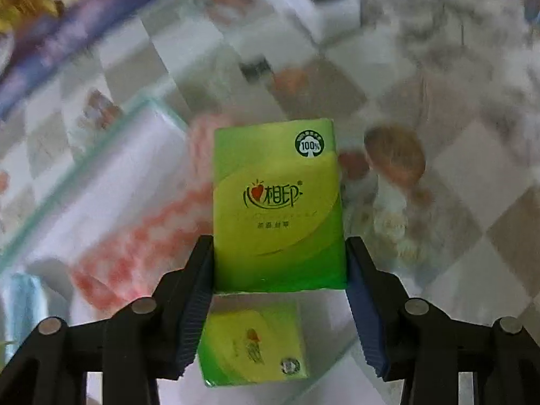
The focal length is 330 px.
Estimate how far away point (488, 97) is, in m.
0.235
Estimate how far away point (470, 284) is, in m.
0.181
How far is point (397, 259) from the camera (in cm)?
19.9
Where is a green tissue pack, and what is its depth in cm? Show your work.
Location: (279, 203)
Edges: (273, 122), (281, 292)
Size in the image = sqrt((281 - 273)^2 + (292 - 122)^2) = 170 px
Actual size ≈ 6.2 cm
Distance from the camera = focal length * actual size / size in the image = 330 * 6.2 / 170 = 12.0 cm
